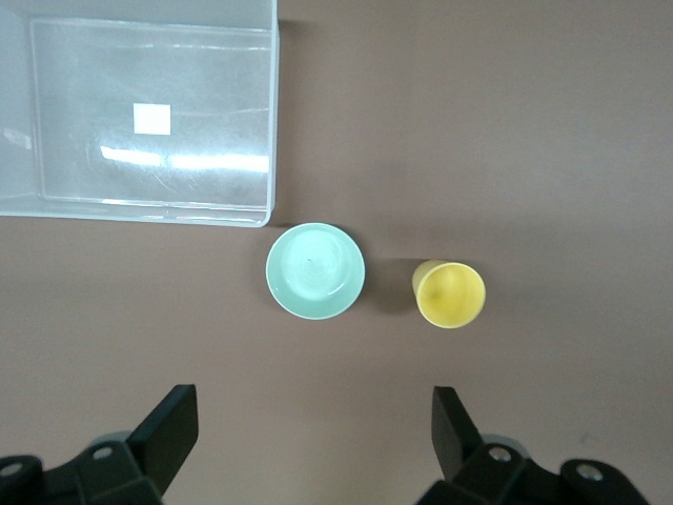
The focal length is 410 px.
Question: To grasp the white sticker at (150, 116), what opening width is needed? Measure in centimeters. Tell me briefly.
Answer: Probably around 4.4 cm.

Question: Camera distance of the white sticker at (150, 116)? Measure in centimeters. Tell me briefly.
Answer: Roughly 49.8 cm from the viewpoint.

